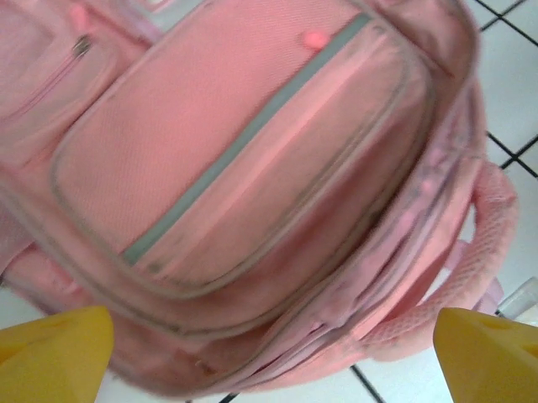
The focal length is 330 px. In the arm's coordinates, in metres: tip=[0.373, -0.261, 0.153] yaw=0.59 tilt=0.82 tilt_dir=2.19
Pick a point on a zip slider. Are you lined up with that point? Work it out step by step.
Zip slider: at (82, 45)
Spot straight below the gripper: (276, 325)
Gap right in the picture ≈ -0.136 m
Gap up in the picture ≈ 0.185 m
Picture right, in the arm's axes = (cos(yaw), sin(yaw)) = (cos(0.59), sin(0.59)) = (0.831, 0.556)
Picture up, in the arm's axes = (-sin(yaw), cos(yaw)) = (-0.556, 0.831)
Move = gap right × picture right + gap up × picture up = -0.136 × (0.831, 0.556) + 0.185 × (-0.556, 0.831) = (-0.216, 0.078) m
New position = tip + move = (0.373, -0.261) + (-0.216, 0.078) = (0.157, -0.183) m
Length of the move = √((-0.216)² + 0.078²) = 0.230 m
Lined up (within 0.02 m)? 0.230 ≥ 0.02, so no
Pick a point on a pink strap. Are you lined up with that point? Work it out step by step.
Pink strap: at (400, 336)
Spot straight below the gripper: (276, 325)
Gap right in the picture ≈ 0.063 m
Gap up in the picture ≈ -0.006 m
Picture right, in the arm's axes = (cos(yaw), sin(yaw)) = (cos(0.59), sin(0.59)) = (0.831, 0.556)
Picture up, in the arm's axes = (-sin(yaw), cos(yaw)) = (-0.556, 0.831)
Move = gap right × picture right + gap up × picture up = 0.063 × (0.831, 0.556) + (-0.006) × (-0.556, 0.831) = (0.056, 0.030) m
New position = tip + move = (0.373, -0.261) + (0.056, 0.030) = (0.429, -0.231) m
Length of the move = √(0.056² + 0.030²) = 0.064 m
Lined up (within 0.02 m)? 0.064 ≥ 0.02, so no
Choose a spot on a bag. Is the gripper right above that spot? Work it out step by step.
Bag: at (253, 175)
Spot straight below the gripper: (276, 325)
Gap right in the picture ≈ -0.012 m
Gap up in the picture ≈ 0.077 m
Picture right, in the arm's axes = (cos(yaw), sin(yaw)) = (cos(0.59), sin(0.59)) = (0.831, 0.556)
Picture up, in the arm's axes = (-sin(yaw), cos(yaw)) = (-0.556, 0.831)
Move = gap right × picture right + gap up × picture up = -0.012 × (0.831, 0.556) + 0.077 × (-0.556, 0.831) = (-0.053, 0.057) m
New position = tip + move = (0.373, -0.261) + (-0.053, 0.057) = (0.320, -0.204) m
Length of the move = √((-0.053)² + 0.057²) = 0.078 m
Lined up (within 0.02 m)? 0.078 ≥ 0.02, so no
